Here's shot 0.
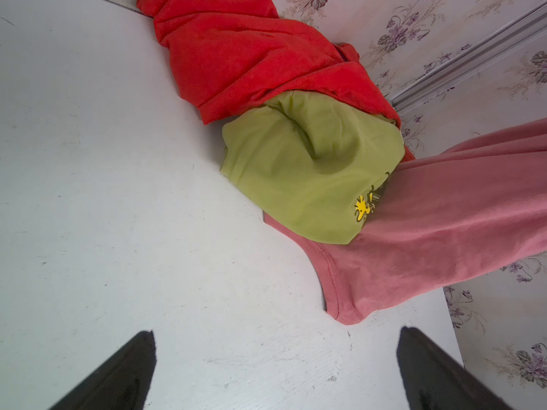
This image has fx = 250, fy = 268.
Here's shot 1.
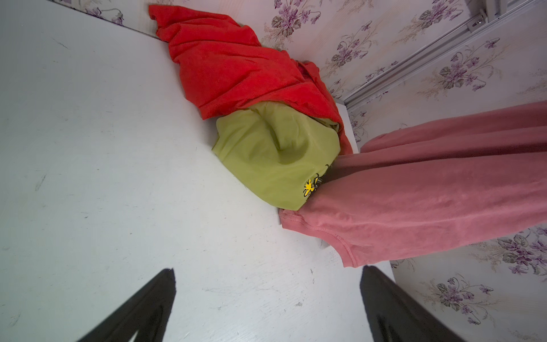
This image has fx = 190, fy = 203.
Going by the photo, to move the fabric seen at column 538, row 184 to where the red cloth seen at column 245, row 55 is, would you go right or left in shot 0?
left
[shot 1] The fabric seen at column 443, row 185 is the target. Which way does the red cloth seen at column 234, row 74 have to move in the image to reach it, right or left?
right
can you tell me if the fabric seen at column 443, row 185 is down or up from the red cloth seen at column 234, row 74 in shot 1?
down
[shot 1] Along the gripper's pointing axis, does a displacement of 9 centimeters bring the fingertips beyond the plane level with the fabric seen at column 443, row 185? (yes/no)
no
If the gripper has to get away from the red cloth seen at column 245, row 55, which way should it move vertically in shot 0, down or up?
down
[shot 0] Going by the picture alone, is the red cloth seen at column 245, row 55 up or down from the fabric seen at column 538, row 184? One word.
up
